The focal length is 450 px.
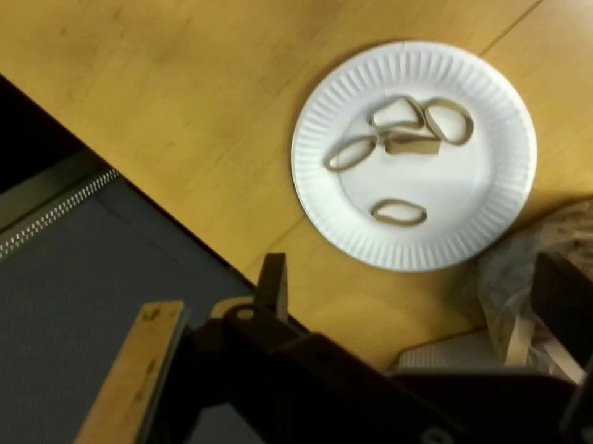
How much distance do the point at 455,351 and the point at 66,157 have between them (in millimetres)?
504

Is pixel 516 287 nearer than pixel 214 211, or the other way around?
pixel 516 287

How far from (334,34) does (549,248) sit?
0.26 metres

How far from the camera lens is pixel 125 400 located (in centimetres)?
8.7

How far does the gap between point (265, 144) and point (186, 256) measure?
0.18m

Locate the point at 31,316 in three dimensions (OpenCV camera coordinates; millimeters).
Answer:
(-243, 88, 438)

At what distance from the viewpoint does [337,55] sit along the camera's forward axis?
40.6 centimetres

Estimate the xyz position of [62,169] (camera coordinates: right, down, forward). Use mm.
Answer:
(-264, -60, 536)

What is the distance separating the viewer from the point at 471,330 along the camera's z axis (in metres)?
0.51

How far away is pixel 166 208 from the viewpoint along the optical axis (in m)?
0.53

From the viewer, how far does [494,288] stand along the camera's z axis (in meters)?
0.39

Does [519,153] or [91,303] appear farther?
[91,303]

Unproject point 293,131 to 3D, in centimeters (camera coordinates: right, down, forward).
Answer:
(-0.3, -9.0, 45.1)

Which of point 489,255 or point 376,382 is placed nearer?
point 376,382

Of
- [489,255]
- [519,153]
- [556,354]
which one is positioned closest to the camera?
[556,354]

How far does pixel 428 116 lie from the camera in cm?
40.3

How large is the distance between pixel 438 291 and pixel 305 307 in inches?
6.31

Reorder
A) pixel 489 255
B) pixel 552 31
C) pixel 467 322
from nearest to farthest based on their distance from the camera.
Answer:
1. pixel 552 31
2. pixel 489 255
3. pixel 467 322

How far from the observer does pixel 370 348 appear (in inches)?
22.09

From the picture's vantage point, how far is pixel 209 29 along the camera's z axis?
1.391 ft

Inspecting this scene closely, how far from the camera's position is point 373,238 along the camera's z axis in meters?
0.48

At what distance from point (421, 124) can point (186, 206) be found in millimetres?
275

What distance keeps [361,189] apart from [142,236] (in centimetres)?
26.8
